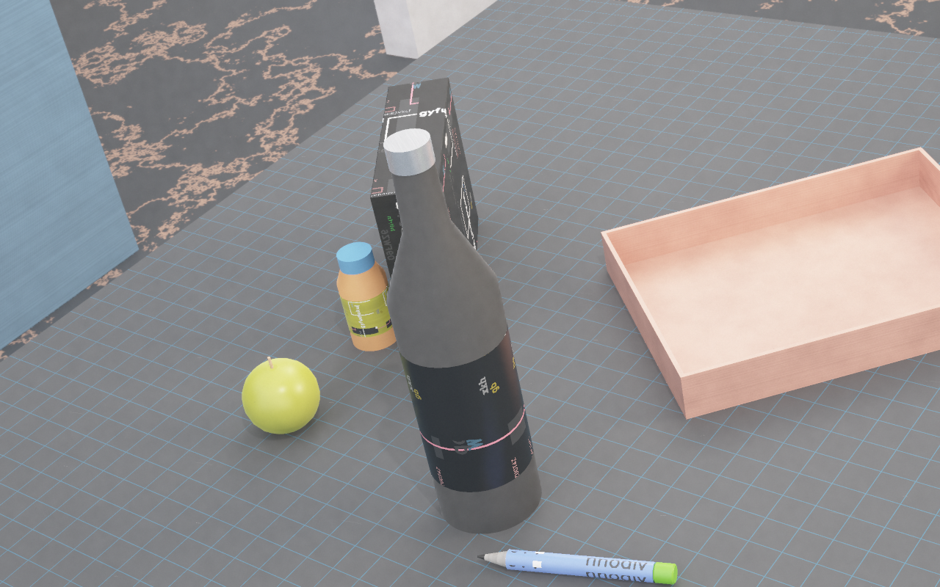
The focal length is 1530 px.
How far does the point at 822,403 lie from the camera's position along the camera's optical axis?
114.5 centimetres

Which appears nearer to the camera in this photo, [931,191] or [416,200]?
[416,200]

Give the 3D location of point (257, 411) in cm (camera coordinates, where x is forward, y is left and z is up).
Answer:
(120.7, 16.7, -9.3)

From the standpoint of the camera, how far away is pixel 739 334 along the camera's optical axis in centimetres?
122.9

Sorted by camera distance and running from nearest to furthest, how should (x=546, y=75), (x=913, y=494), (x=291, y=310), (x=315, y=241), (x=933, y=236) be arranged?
(x=913, y=494) < (x=933, y=236) < (x=291, y=310) < (x=315, y=241) < (x=546, y=75)

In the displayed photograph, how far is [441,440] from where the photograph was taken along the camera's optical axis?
41.49 inches

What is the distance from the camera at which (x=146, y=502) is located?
1195 millimetres

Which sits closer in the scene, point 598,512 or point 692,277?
point 598,512

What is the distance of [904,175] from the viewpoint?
1.35 m

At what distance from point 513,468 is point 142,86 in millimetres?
3023

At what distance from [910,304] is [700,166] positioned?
1.005ft

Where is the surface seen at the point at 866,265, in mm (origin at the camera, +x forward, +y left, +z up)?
(1275, -329, 23)

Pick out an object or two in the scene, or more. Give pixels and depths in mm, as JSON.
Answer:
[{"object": "tray", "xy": [786, 282], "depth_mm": 1276}]

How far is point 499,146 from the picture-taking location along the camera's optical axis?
5.156ft

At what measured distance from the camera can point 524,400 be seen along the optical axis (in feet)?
3.98

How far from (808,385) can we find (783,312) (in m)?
0.09

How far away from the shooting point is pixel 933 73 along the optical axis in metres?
1.53

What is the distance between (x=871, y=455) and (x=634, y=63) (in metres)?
0.70
